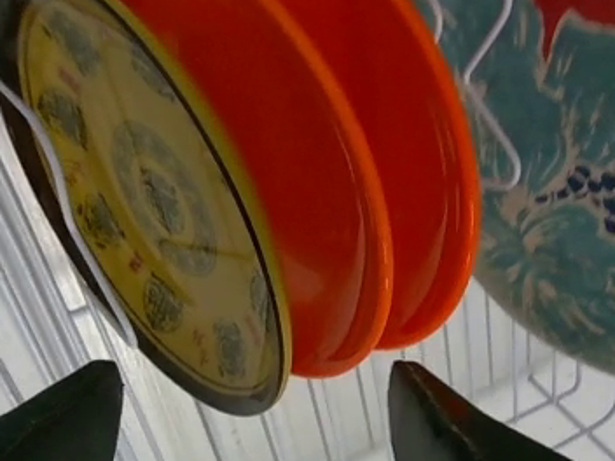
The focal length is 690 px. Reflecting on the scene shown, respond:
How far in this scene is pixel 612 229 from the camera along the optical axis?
25.4 cm

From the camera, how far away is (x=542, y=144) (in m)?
0.268

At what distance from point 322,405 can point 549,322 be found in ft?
0.479

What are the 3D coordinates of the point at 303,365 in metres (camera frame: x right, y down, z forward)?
(-0.002, 0.045, 0.223)

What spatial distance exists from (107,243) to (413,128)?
13.1 cm

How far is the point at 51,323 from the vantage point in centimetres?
29.5

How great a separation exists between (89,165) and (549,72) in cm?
16.5

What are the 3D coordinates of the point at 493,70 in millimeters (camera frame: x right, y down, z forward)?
(71, -61, 273)

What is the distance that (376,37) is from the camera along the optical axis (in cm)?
17.8

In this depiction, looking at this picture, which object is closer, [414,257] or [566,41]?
[414,257]

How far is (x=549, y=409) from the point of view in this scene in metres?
0.466

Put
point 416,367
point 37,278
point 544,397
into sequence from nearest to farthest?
point 416,367
point 37,278
point 544,397

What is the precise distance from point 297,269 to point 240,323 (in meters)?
0.026

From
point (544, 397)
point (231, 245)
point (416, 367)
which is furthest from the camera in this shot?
point (544, 397)

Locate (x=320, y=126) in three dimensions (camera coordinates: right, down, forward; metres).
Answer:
(0.003, -0.025, 0.172)

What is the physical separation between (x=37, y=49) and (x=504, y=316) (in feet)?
0.998

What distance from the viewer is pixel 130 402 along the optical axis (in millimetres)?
324

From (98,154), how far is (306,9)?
3.39 inches

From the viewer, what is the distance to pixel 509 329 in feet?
1.379

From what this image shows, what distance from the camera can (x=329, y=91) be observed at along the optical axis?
0.161 meters

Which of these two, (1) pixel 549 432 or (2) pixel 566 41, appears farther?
(1) pixel 549 432

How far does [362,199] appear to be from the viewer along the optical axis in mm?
172

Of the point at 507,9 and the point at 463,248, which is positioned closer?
the point at 463,248
